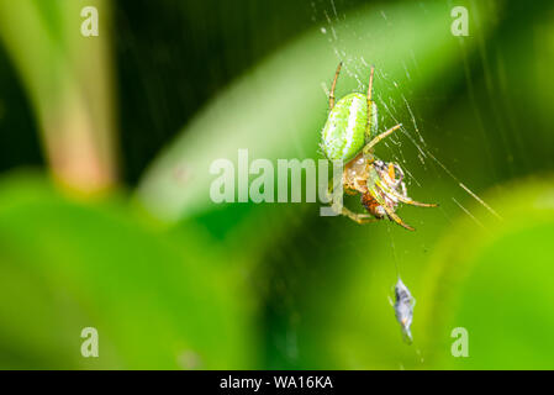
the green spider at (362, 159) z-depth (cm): 6.2
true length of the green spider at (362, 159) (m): 0.011
